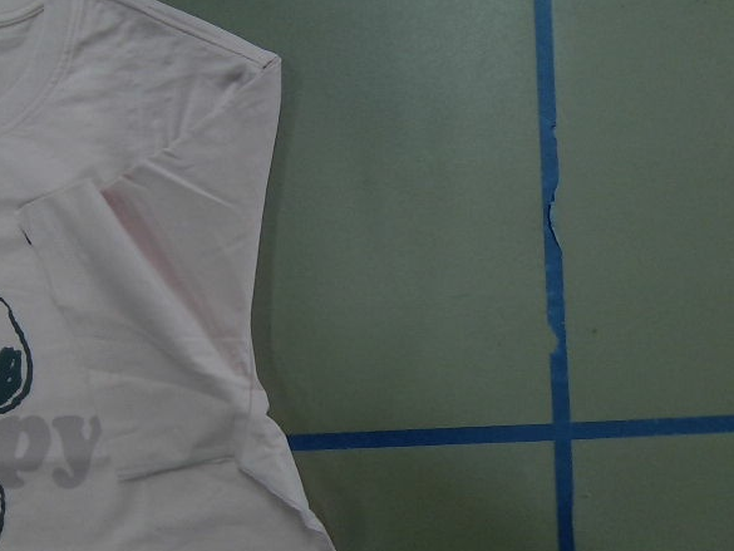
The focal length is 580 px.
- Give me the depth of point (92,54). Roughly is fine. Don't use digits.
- thirty-five centimetres
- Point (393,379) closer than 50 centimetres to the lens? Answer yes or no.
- yes
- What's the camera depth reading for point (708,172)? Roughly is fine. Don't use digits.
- thirty-four centimetres
